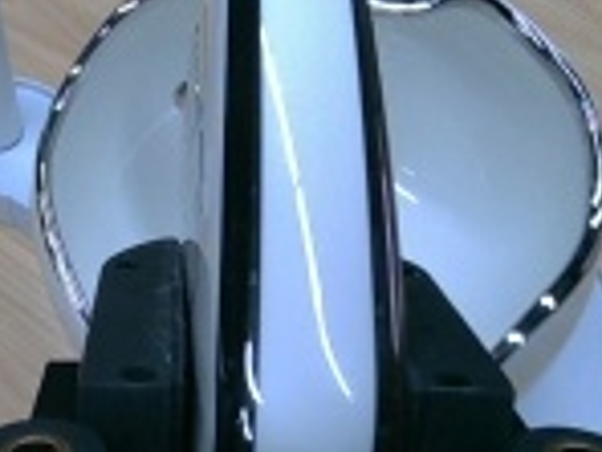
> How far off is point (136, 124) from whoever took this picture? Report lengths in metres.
About 0.248m.
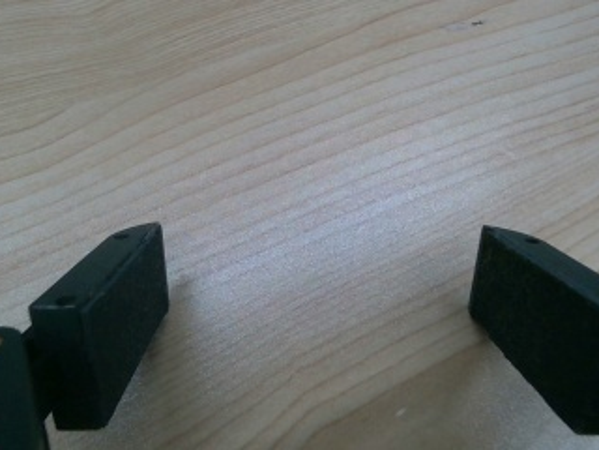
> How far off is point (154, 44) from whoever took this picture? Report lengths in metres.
About 0.177m.
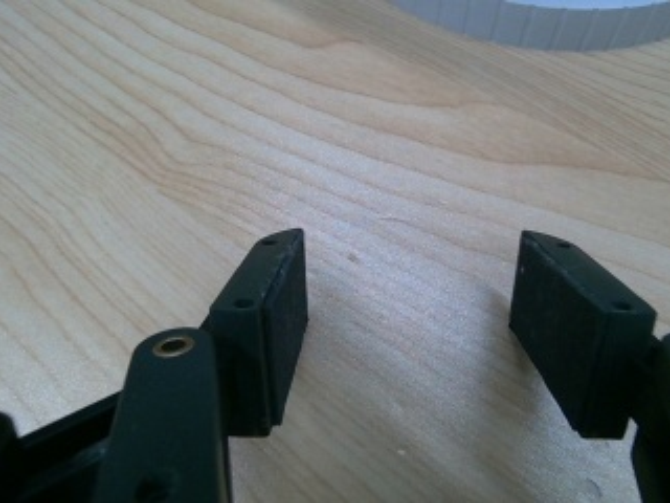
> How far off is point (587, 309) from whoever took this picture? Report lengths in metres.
About 0.067m.
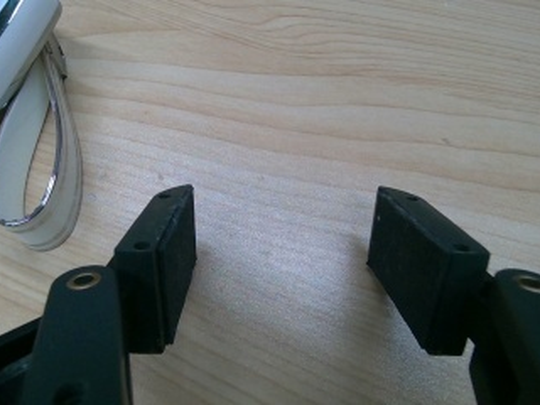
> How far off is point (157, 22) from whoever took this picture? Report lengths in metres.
About 0.161m.
